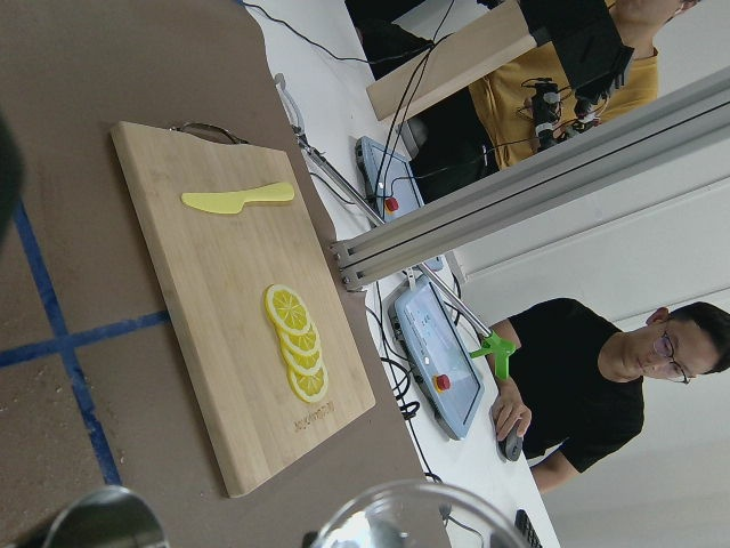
[INFO] the spot at pixel [245, 103] depth (from camera): 652 mm.
[INFO] point-to-point distance the spot at pixel [525, 336]–the spot at pixel [226, 31]: 1218 mm.
[INFO] the spot at pixel [452, 146] camera range: 1577 mm.
[INFO] the spot at pixel [245, 103] distance from the spot at pixel [452, 146]: 1023 mm.
[INFO] the spot at pixel [33, 178] range from camera: 383 mm.
[INFO] the spot at pixel [112, 354] or the spot at pixel [226, 31] in front: The spot at pixel [112, 354].
